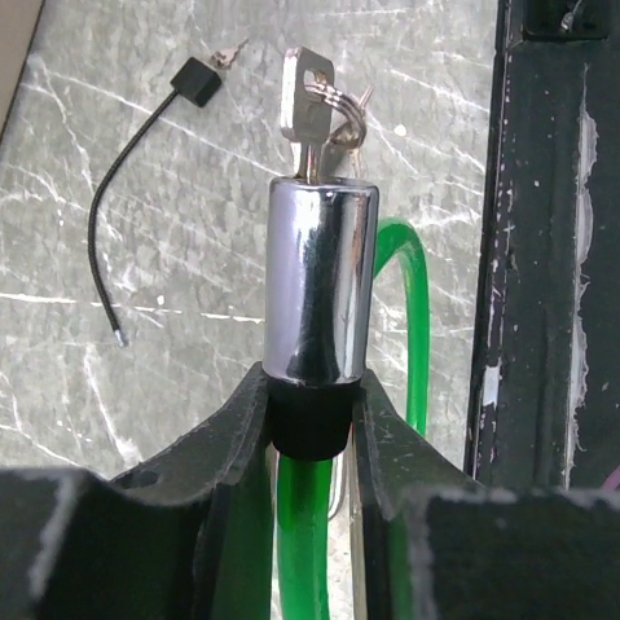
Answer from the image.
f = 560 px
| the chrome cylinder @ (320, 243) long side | 0.04 m |
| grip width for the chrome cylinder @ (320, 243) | 0.02 m |
